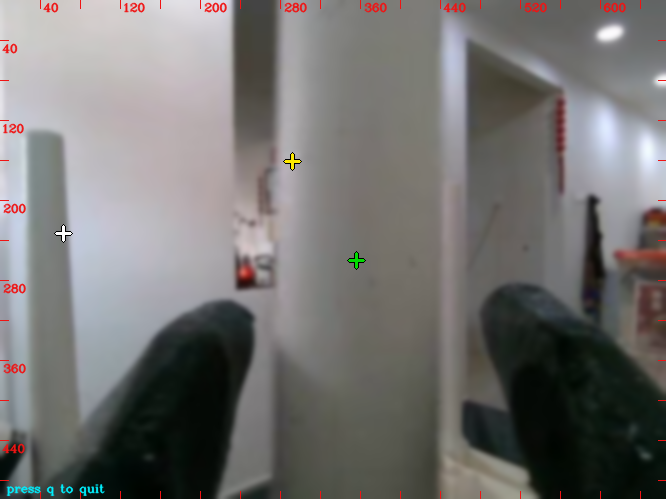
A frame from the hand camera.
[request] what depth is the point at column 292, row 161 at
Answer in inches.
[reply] 3.5 inches
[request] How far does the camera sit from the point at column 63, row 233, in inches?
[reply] 17.4 inches
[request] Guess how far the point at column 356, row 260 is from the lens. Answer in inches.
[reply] 3.3 inches
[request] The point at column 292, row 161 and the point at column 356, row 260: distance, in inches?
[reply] 0.9 inches
